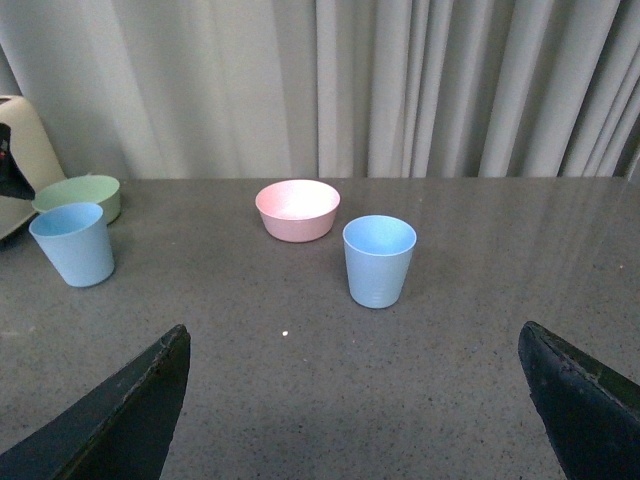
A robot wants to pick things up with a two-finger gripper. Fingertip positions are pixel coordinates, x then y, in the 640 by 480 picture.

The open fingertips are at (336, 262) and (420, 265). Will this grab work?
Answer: Yes

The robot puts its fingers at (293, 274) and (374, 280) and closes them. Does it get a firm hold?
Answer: No

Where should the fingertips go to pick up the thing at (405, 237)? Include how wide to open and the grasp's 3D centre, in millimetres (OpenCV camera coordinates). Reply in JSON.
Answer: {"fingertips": [[336, 251], [419, 259]], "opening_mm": 90, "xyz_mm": [62, 12, 437]}

